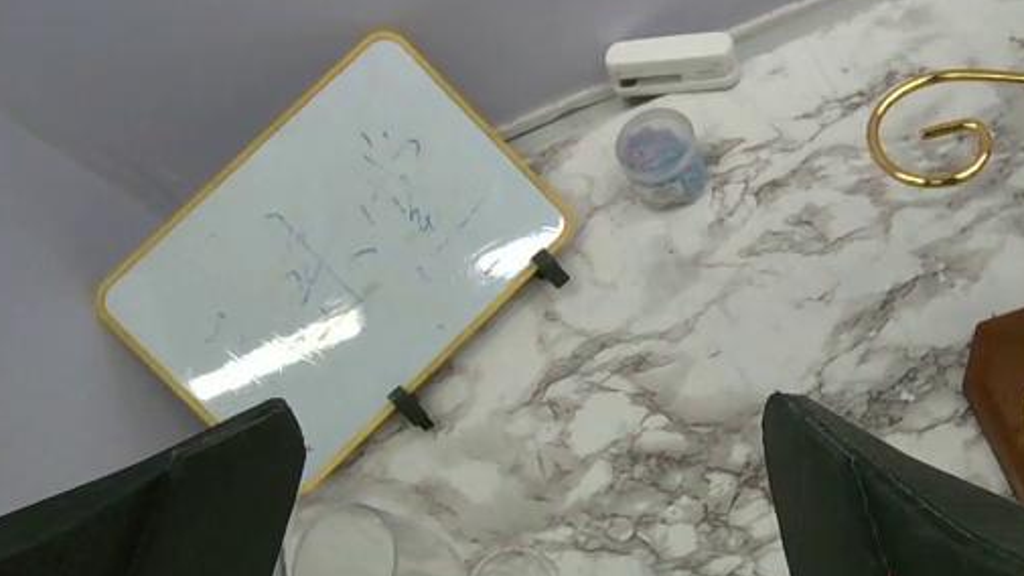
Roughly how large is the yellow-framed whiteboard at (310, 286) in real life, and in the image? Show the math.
Real size ≈ 29.9 cm
Edges: (190, 405), (480, 119)
Size in pixels = √((480 − 190)² + (405 − 119)²) = 407 px
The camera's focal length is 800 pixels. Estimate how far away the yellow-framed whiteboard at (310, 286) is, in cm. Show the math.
Distance = focal length × real size ÷ size in pixels = 800 × 29.9 ÷ 407 = 58.8 cm
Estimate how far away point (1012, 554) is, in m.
0.07
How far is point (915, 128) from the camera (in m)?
0.58
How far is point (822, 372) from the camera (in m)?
0.53
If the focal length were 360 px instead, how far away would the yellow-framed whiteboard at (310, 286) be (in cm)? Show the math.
Distance = focal length × real size ÷ size in pixels = 360 × 29.9 ÷ 407 = 26.4 cm
